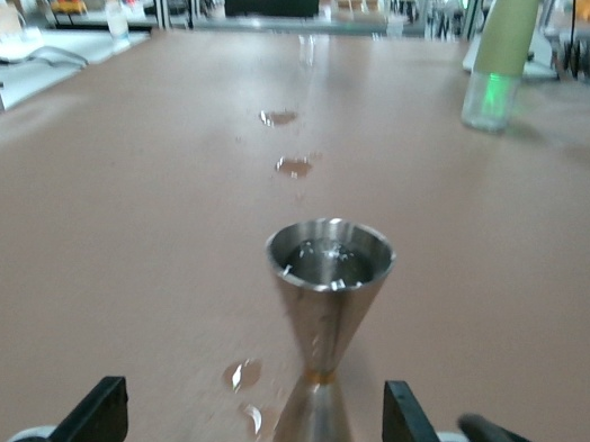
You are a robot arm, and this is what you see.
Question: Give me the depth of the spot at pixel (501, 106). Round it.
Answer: It's 69 centimetres away.

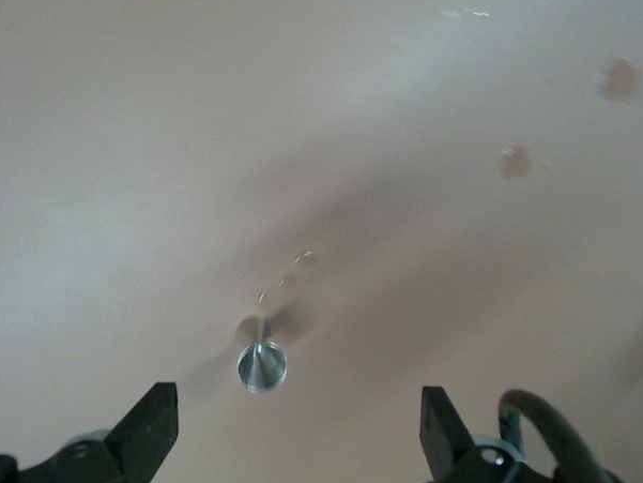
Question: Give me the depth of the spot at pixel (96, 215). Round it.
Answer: It's 46 centimetres away.

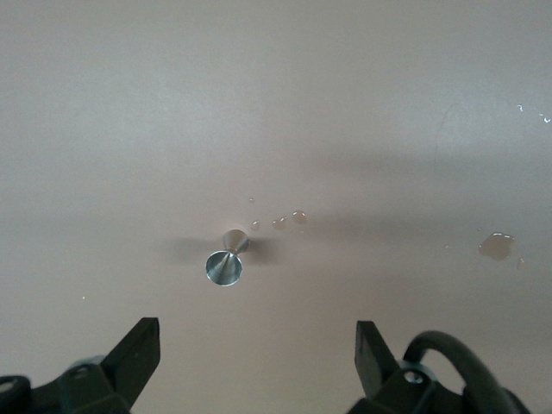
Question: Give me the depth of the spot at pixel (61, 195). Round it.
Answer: It's 53 centimetres away.

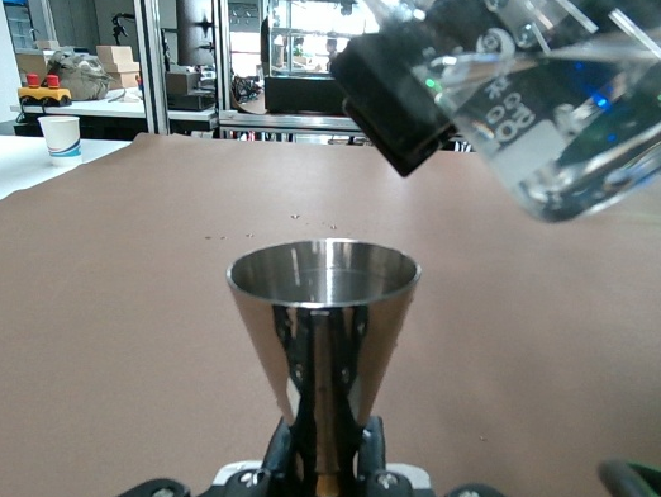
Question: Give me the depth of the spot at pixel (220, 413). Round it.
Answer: It's 31 centimetres away.

